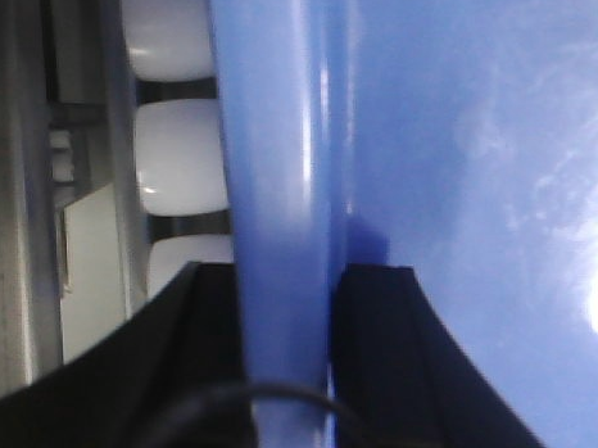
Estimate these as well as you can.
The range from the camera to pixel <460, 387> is 7.9 cm.
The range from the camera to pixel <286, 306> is 9.1 cm.
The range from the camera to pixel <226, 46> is 8.2 cm.
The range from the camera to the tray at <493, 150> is 12.8 cm.
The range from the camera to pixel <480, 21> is 11.8 cm.
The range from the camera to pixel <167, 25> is 16.4 cm.
